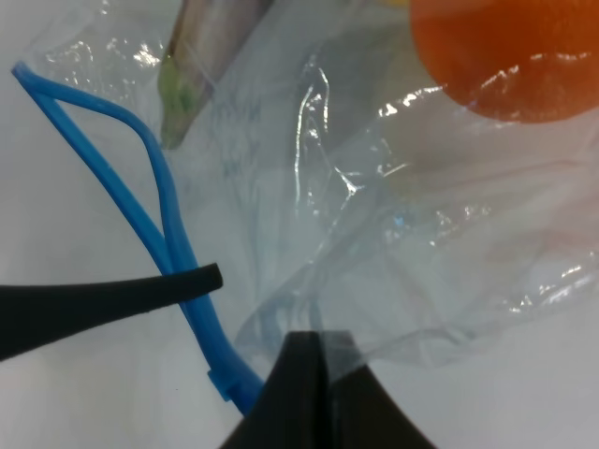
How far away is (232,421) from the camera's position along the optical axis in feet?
0.948

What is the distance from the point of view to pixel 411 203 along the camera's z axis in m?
0.248

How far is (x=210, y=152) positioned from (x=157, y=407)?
148mm

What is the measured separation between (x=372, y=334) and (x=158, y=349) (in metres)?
0.140

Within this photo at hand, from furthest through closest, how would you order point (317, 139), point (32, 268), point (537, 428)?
point (32, 268) → point (317, 139) → point (537, 428)

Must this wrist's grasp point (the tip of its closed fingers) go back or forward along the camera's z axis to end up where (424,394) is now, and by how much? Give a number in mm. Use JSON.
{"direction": "forward", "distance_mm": 106}

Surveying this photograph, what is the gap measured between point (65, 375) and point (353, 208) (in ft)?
0.783

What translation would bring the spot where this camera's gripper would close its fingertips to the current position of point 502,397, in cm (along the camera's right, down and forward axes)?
(7.0, 3.1, 8.8)

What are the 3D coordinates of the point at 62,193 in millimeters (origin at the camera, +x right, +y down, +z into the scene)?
(-161, -24, 389)

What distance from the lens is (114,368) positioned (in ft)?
1.145

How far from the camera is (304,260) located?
0.886 ft

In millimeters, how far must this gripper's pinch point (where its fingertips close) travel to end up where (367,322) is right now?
133

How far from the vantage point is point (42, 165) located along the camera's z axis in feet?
1.326

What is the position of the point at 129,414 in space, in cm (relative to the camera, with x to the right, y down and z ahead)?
(-10.0, 11.1, 33.8)

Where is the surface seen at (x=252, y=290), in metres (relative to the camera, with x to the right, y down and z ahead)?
(-0.023, 0.032, 0.288)

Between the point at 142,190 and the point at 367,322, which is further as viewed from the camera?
the point at 142,190

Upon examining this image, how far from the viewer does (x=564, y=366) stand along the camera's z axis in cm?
19.5

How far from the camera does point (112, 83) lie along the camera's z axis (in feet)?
1.186

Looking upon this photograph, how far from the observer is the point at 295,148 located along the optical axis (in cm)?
28.6

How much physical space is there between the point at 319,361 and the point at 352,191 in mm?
170

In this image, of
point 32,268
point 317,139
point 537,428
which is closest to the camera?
point 537,428

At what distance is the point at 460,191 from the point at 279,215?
91mm

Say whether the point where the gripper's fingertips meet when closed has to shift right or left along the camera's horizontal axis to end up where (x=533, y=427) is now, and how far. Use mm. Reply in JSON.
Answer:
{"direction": "right", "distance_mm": 78}

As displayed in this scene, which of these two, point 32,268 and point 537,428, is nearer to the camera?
point 537,428

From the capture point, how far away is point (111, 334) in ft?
1.158

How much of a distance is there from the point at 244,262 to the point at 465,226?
0.116 metres

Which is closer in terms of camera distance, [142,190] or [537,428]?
[537,428]
